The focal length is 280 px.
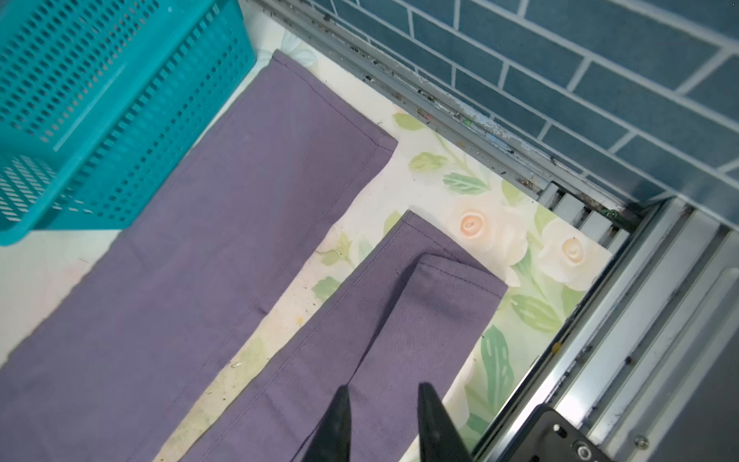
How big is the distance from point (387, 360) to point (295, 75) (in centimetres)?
34.7

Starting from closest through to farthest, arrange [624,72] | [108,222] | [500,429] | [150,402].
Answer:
[624,72], [500,429], [150,402], [108,222]

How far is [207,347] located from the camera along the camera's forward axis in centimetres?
30.9

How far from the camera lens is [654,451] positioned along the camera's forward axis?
21.4 centimetres

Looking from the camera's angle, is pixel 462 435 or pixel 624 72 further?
pixel 462 435

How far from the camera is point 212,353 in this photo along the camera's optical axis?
306mm

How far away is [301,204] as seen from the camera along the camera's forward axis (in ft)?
1.07

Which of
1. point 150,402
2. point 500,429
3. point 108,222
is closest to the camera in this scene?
point 500,429

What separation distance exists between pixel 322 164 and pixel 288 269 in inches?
4.79

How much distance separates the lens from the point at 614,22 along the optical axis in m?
0.19

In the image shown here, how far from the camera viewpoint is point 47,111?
1.321ft

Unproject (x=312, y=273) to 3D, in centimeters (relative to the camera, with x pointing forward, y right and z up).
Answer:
(30.6, -6.2, -4.4)

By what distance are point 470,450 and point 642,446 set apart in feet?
0.44

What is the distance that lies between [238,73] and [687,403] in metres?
0.57

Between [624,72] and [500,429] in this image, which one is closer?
[624,72]

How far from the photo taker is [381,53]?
40.5 centimetres

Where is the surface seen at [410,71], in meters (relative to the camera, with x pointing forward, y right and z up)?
(0.395, 0.059, 0.212)

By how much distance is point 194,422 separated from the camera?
0.29 metres

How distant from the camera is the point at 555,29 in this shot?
221mm

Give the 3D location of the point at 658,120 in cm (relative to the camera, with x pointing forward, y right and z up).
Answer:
(21.8, 23.4, 8.3)

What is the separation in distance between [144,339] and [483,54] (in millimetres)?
482

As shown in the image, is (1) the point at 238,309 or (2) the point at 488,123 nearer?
(1) the point at 238,309

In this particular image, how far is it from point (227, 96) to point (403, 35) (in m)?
0.25
